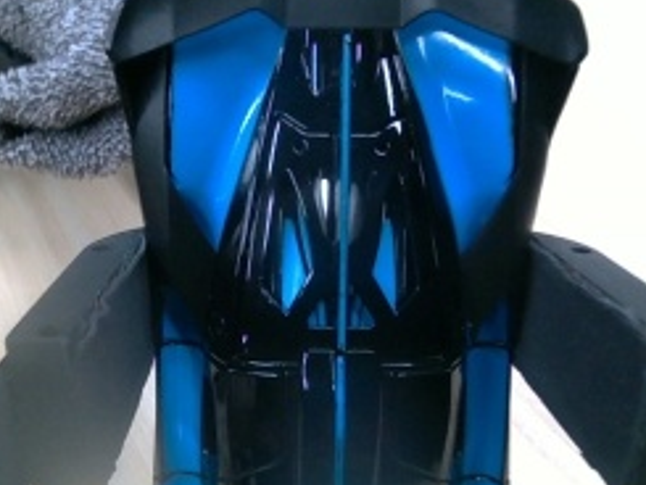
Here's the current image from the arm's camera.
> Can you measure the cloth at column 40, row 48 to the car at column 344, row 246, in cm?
12.8 centimetres
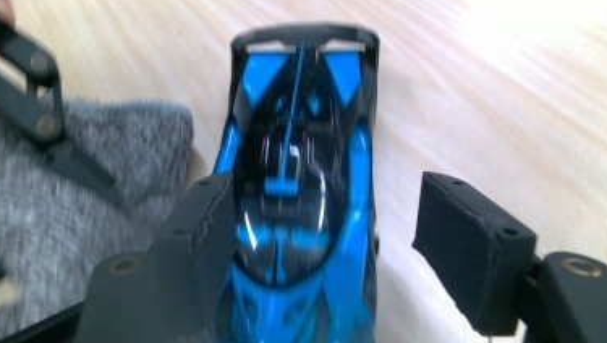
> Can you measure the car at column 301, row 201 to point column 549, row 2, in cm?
20.0 centimetres
